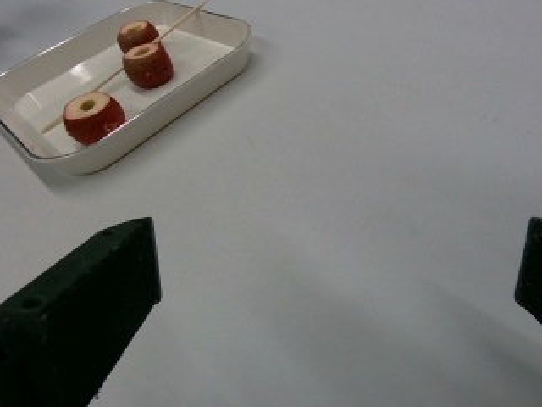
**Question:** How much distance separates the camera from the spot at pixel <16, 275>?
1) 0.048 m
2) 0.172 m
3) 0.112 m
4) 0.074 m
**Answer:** 2

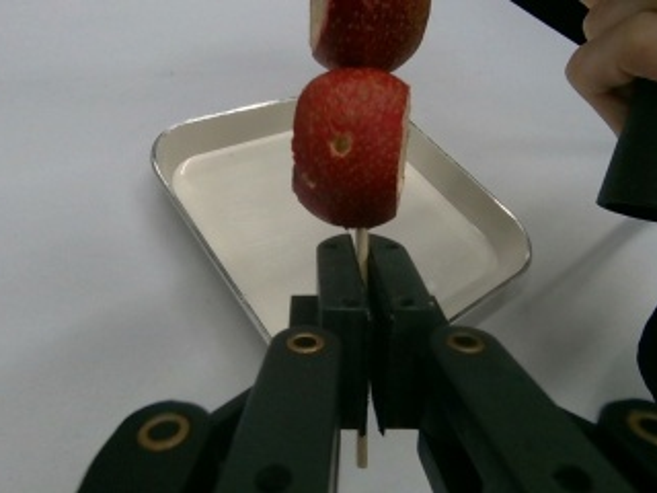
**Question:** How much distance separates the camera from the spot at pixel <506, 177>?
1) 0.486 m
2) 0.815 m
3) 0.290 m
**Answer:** 3

